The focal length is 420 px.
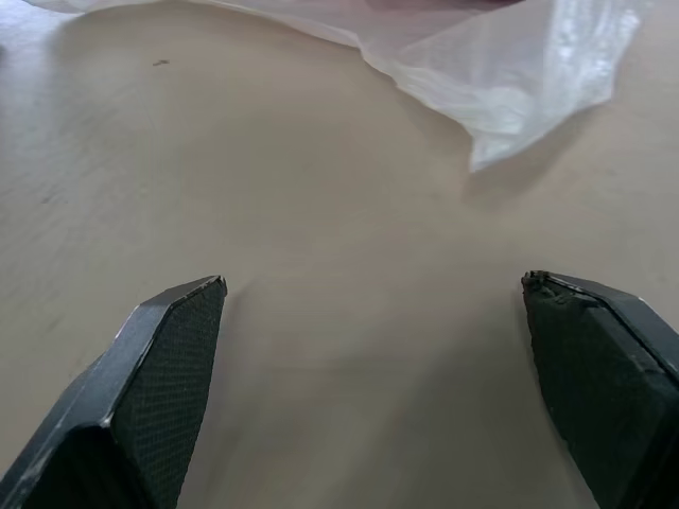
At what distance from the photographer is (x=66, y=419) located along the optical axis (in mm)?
56

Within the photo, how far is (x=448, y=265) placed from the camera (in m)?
0.108

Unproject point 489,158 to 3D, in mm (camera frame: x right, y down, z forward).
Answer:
(49, -30, 130)

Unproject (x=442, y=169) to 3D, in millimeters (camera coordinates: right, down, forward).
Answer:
(35, -27, 133)

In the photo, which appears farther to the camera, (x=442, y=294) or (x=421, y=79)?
(x=421, y=79)

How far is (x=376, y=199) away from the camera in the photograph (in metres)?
0.128

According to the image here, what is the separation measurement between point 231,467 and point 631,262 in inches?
4.20

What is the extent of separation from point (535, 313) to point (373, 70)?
127mm

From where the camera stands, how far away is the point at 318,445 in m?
0.083

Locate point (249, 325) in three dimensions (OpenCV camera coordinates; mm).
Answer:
(-20, 17, 101)

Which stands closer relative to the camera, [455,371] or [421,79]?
[455,371]

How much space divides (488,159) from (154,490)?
0.395 feet

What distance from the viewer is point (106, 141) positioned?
0.164 m

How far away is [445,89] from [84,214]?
13.0 cm

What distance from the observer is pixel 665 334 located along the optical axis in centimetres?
6.5

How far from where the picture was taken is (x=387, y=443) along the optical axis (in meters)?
0.083

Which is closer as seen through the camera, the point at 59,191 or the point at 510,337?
the point at 510,337

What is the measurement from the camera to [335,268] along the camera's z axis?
4.38 inches

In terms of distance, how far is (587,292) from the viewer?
77mm

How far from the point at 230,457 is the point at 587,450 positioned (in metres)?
0.065
